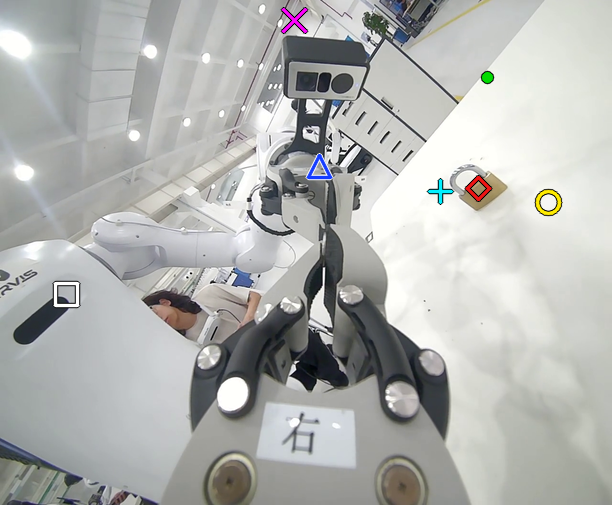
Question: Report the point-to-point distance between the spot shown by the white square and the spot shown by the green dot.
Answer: 31.8 inches

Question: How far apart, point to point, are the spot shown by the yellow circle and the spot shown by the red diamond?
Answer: 2.9 inches

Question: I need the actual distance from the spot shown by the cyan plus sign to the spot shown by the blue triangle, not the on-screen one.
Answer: 10.7 inches

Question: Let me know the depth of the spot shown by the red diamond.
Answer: 10.7 inches

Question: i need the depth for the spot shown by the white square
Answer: 11.8 inches

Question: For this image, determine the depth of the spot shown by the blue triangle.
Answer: 8.6 inches

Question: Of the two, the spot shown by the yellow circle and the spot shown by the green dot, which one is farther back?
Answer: The spot shown by the green dot

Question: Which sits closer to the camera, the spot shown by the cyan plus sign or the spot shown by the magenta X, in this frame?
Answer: The spot shown by the cyan plus sign

